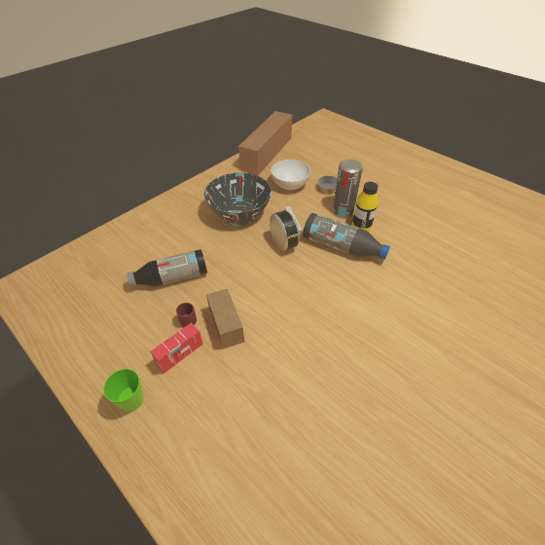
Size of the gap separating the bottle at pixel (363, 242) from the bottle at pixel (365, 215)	0.04 metres
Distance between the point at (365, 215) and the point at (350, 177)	0.09 metres
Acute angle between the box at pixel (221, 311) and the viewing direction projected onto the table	21 degrees
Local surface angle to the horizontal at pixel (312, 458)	0 degrees
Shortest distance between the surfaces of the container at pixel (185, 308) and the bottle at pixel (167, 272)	0.08 metres
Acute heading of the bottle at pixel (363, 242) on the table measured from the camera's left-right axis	29 degrees
